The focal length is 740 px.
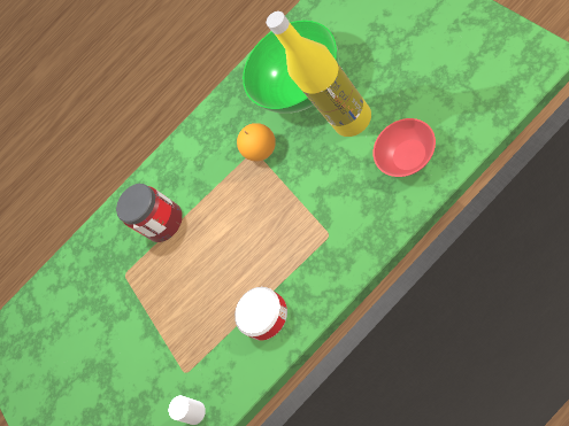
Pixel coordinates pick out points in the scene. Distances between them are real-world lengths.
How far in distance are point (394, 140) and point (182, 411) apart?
1.874 ft

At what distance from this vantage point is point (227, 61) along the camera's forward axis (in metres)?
2.486

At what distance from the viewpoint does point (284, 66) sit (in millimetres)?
1466

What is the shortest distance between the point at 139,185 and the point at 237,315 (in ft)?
1.054

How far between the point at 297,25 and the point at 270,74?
10.8cm

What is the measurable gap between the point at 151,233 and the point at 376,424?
0.602 m

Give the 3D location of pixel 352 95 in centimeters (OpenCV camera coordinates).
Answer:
(11.6, -20.2, 126.6)

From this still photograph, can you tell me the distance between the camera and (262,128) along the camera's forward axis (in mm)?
1372

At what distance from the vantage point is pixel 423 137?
1254mm

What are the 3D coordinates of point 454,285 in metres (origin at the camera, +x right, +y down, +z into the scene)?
(0.208, 0.089, 0.896)

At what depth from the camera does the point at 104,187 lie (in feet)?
8.233

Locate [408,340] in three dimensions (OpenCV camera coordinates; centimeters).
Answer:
(15.3, 15.7, 90.9)

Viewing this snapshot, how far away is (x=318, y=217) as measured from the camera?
51.25 inches

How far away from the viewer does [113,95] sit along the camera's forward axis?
2680mm

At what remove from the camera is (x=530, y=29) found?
125.2cm

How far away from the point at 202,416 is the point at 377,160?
515 mm

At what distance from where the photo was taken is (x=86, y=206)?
2.511 metres
